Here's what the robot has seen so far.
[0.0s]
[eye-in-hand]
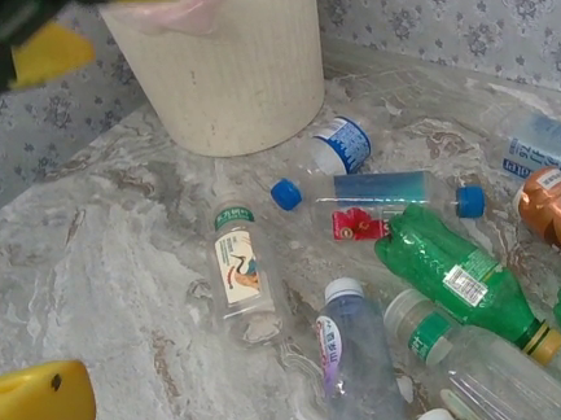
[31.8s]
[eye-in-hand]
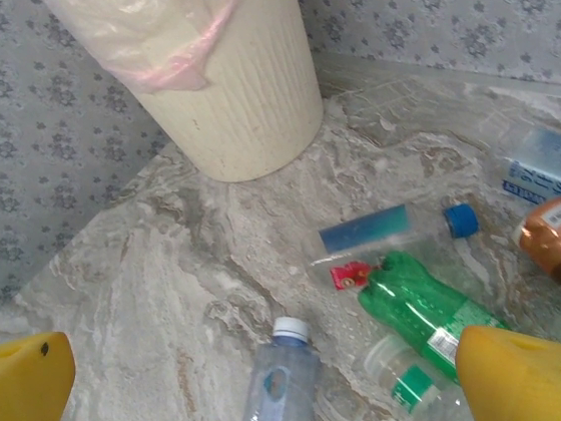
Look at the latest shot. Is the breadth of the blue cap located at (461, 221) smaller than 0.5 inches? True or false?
False.

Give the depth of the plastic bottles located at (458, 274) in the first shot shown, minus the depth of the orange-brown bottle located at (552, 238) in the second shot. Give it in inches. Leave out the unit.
3.6

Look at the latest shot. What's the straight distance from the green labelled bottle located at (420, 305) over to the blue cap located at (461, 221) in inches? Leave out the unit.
4.0

